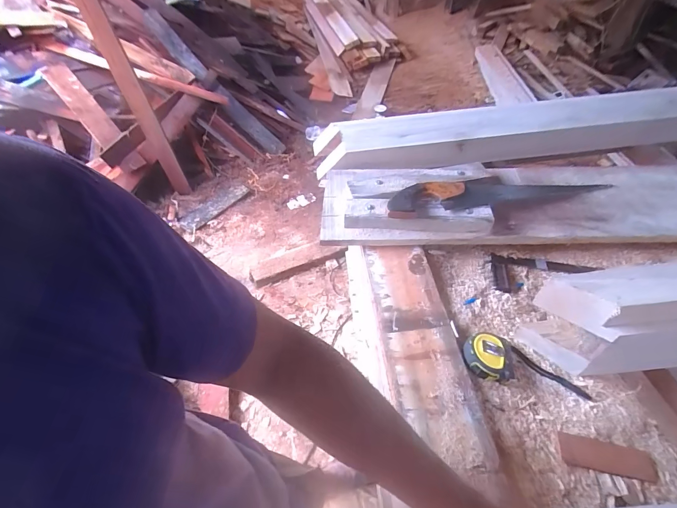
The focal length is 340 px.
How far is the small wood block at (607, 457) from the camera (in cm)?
44.4
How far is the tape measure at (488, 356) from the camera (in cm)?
52.4
